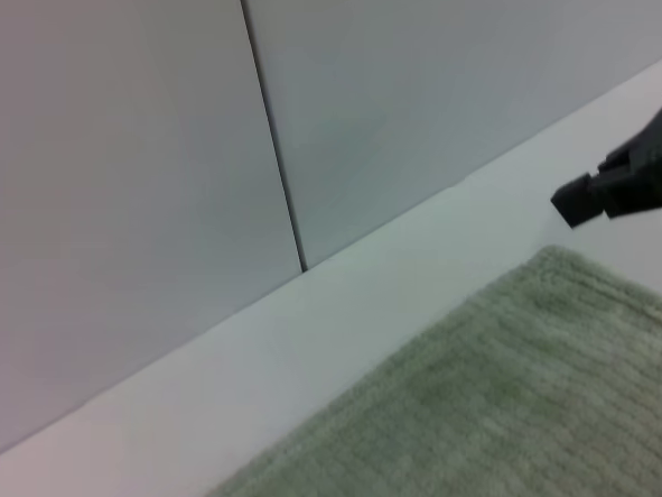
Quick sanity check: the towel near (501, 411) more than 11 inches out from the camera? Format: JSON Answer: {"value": true}
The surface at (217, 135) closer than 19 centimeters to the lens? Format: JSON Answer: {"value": false}
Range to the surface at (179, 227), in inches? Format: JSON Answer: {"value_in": 15.2}
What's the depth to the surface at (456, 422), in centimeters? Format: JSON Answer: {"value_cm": 34.6}
